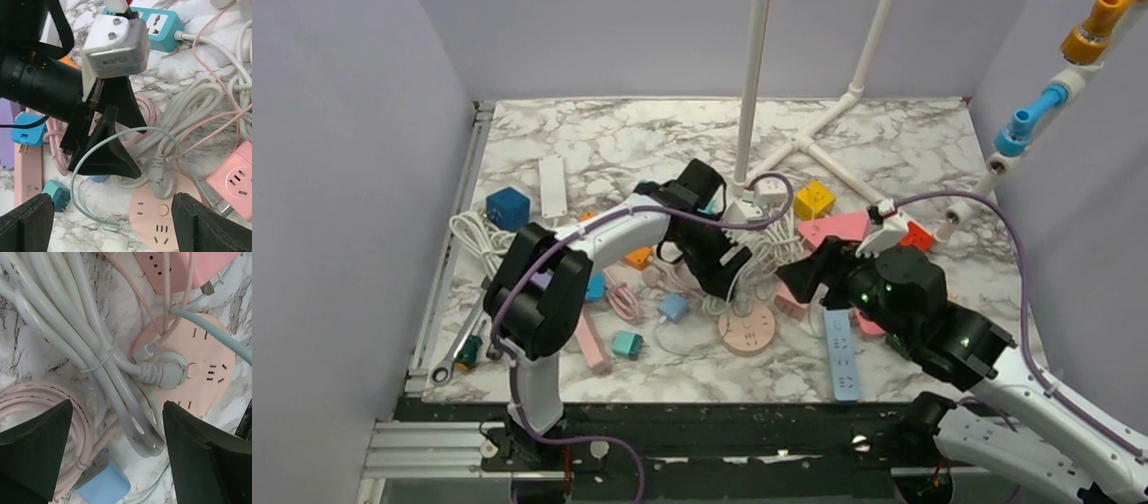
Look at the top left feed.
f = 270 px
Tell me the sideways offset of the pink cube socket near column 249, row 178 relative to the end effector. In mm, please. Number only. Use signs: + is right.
129
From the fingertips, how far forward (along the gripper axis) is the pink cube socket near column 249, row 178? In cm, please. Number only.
7.6
